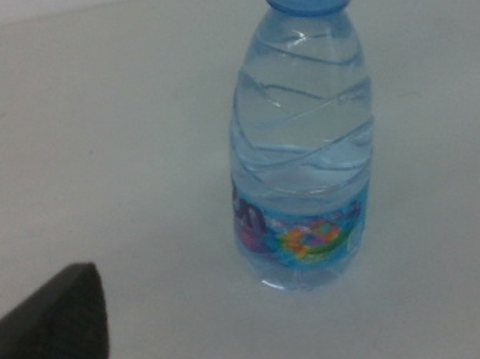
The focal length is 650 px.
[INFO] fingers to the bottle forward along the gripper's axis: 152 millimeters
